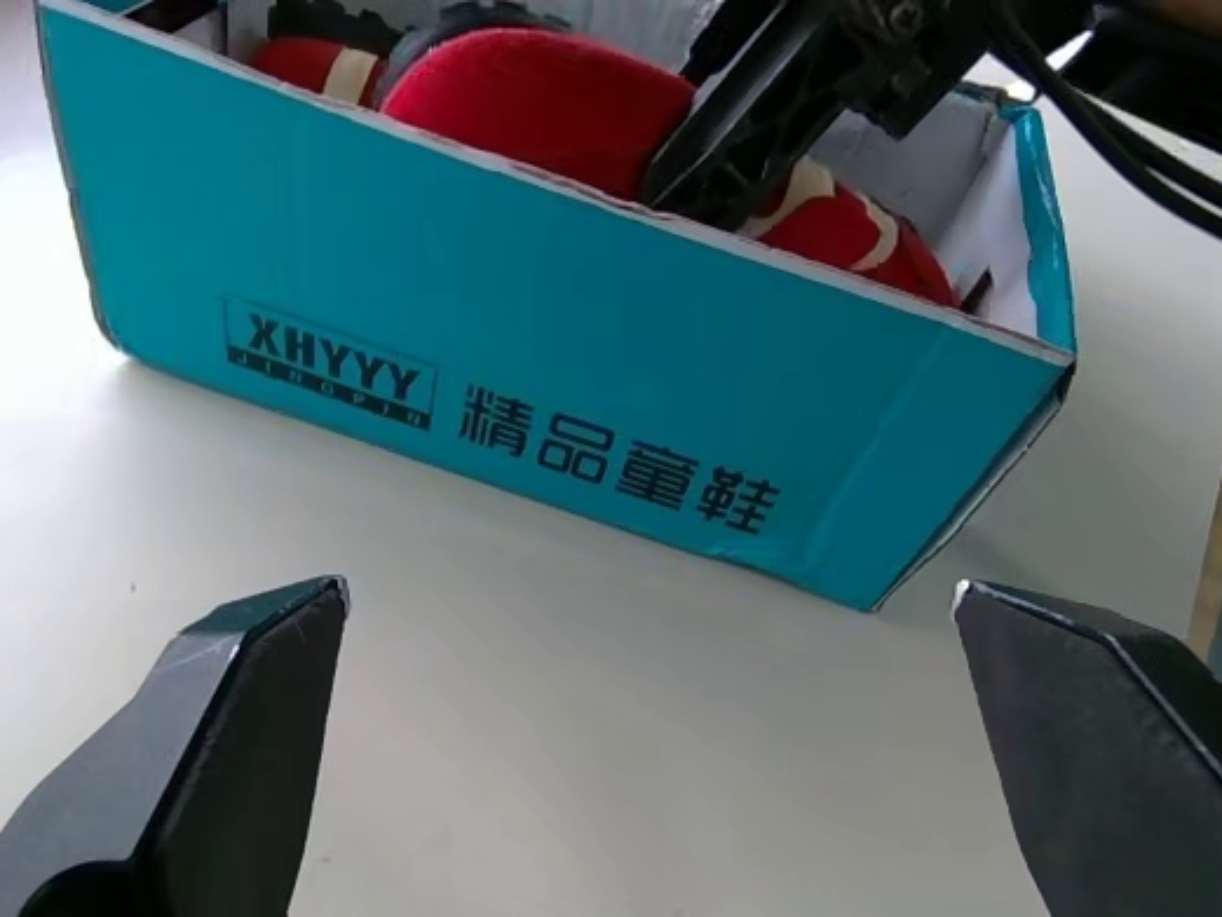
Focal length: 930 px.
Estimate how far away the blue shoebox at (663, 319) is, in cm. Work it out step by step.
Physical span ≈ 21.7 cm
Edge pixels: (80, 243), (1066, 372)
Span in pixels = √((1066 - 80)² + (372 - 243)²) = 994 px
Depth = focal length × physical span / span in pixels = 930 × 21.7 / 994 = 20.3 cm
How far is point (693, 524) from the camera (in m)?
0.228
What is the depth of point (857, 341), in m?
0.183
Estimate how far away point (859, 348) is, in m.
0.183
